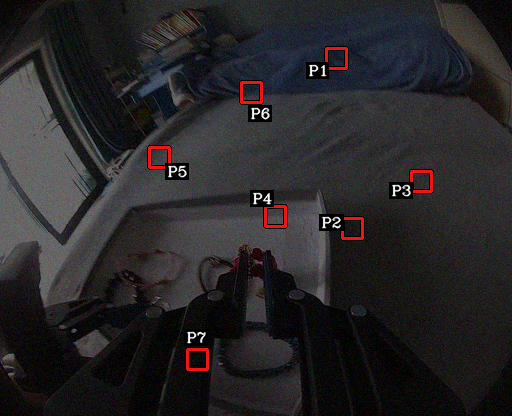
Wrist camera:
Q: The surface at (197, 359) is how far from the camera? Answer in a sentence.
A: The surface at (197, 359) is at a depth of 45mm.
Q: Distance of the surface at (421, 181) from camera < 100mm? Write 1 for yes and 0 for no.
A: 0
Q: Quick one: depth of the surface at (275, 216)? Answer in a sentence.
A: The estimated depth of the surface at (275, 216) from the camera is 212mm.
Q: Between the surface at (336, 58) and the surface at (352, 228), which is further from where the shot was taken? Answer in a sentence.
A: As for the surface at (352, 228) and the surface at (336, 58), the farther away is the surface at (336, 58).
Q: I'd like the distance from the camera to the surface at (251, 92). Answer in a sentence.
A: The surface at (251, 92) is at a depth of 722mm.
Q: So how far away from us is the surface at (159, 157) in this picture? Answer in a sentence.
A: Along the camera's viewing axis, the surface at (159, 157) is 499mm out.
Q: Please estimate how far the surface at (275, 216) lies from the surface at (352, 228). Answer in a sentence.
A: Going straight from the surface at (275, 216) to the surface at (352, 228) covers 83mm.
